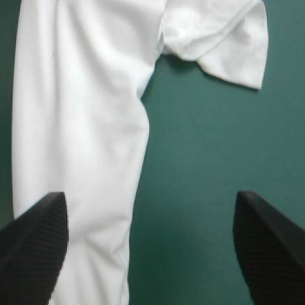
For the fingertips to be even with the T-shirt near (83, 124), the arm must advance 16.3 centimeters.
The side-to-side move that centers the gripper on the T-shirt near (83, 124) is 5.7 centimeters to the left.
